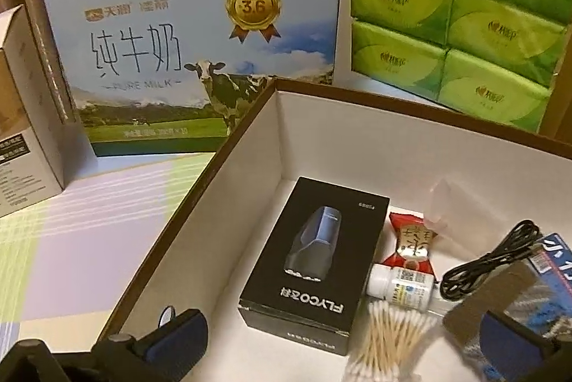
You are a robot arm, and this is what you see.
Query: Can I get the width of the black rectangular shaver carton @ [314, 262], in mm? A rough figure will do.
Result: It's about 78 millimetres across.
Query: How far is the small white pill bottle @ [399, 287] from where the picture was taken, in mm? A rough figure will do.
Result: Roughly 299 millimetres from the viewpoint.
Query: Can you tell how far the pastel checked tablecloth @ [36, 214] is from the camera, in mm? A rough figure will do.
Result: 356 millimetres or so.
Query: Could you estimate how far the red-wrapped candy @ [413, 242] is from the camera, in mm? A rough figure will do.
Result: Depth: 335 millimetres.
